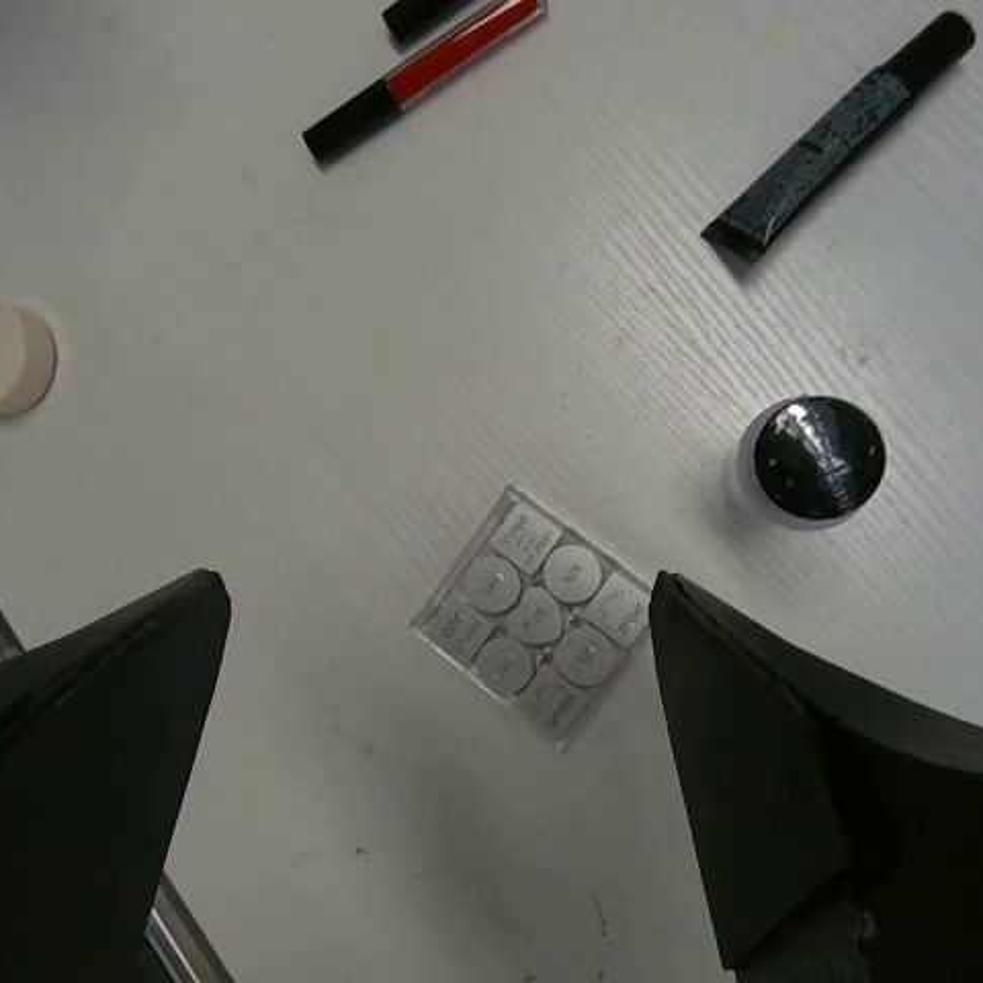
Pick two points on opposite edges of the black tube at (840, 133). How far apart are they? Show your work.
Real size ≈ 1.6 cm
Endpoints: (825, 118), (860, 153)
Apparent size = √((860 - 825)² + (153 - 118)²) = 49 px
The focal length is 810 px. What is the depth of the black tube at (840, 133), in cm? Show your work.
Distance from the camera = focal length · real size / apparent size = 810 · 1.6 / 49 = 26.4 cm
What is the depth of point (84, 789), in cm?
9.7
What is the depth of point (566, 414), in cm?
29.3
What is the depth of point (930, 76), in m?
0.255
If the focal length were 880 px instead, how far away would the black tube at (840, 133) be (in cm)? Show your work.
Distance from the camera = focal length · real size / apparent size = 880 · 1.6 / 49 = 28.7 cm
